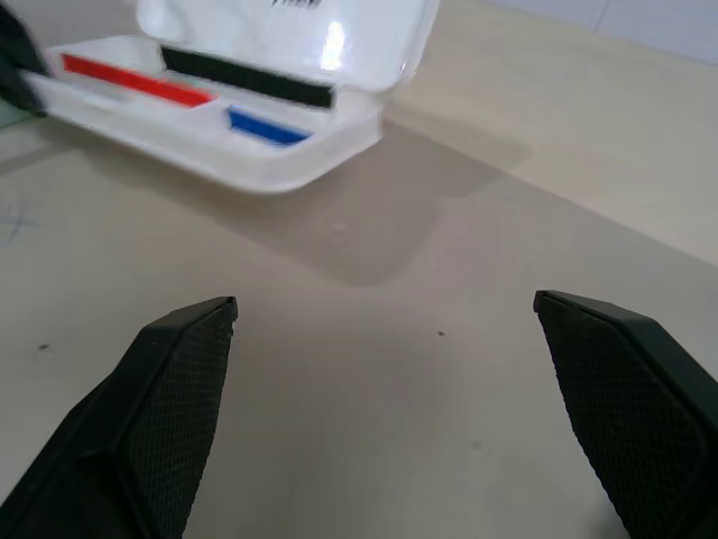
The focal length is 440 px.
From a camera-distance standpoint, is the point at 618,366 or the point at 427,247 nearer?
the point at 618,366

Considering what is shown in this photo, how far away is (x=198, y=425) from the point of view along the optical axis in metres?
0.077

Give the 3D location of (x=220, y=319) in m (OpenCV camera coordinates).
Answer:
(-0.028, 0.010, 0.092)

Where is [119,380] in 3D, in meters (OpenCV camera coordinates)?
(-0.034, 0.016, 0.064)

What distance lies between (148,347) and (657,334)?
0.273ft

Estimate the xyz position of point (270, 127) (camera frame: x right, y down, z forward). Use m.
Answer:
(-0.045, -0.078, 0.243)

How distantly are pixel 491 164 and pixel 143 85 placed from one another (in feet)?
0.757

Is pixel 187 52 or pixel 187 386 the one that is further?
pixel 187 52

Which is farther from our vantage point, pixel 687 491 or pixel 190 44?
pixel 190 44

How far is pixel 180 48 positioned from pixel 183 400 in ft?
0.924

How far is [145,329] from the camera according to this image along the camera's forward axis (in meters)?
0.076

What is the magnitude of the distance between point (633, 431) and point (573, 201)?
0.239 m

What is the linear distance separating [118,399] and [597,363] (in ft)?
0.257

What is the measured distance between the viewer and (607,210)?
272 millimetres

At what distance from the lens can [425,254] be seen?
23.0 cm

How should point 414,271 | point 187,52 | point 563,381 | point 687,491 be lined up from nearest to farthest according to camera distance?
point 687,491
point 563,381
point 414,271
point 187,52

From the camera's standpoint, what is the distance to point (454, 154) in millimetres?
303

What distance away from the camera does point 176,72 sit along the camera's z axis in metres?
0.299

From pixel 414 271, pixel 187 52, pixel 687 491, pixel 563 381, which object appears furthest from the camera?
pixel 187 52

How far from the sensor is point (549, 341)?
98mm

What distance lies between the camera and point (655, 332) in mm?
72

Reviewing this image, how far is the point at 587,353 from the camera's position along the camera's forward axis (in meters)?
0.082
